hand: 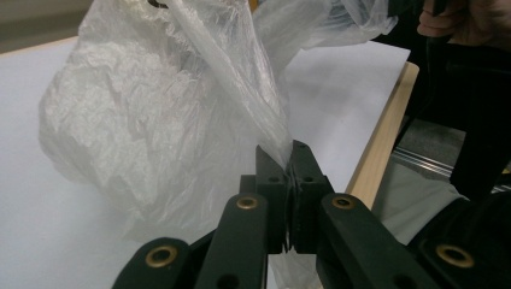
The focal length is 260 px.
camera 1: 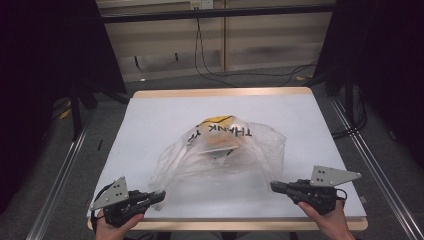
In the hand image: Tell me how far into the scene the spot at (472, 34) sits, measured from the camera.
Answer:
13.4 inches
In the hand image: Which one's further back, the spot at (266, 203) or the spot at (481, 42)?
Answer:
The spot at (481, 42)
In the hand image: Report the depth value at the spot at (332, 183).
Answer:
9.5 inches
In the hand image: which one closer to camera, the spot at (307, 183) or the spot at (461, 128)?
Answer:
The spot at (307, 183)
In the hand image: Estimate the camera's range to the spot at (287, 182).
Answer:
3.4 inches
